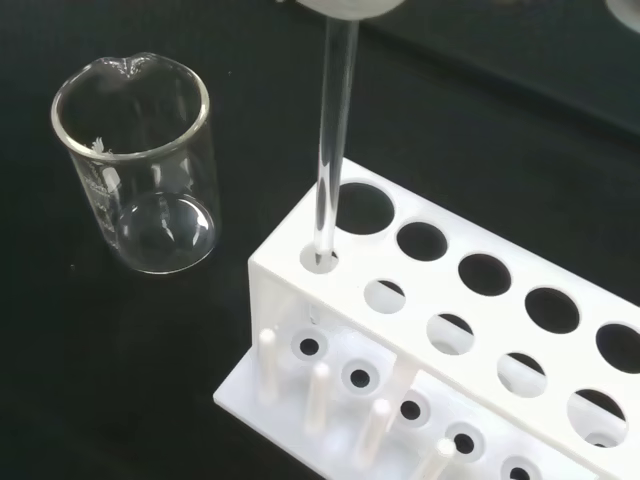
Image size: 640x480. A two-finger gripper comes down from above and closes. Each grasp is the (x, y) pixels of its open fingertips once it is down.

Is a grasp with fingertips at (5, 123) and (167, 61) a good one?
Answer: No

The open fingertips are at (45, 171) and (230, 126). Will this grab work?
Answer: Yes

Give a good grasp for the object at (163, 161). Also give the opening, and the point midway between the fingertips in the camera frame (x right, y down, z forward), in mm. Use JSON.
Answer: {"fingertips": [[43, 166], [232, 130]], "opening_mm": 90, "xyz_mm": [-88, -46, 298]}

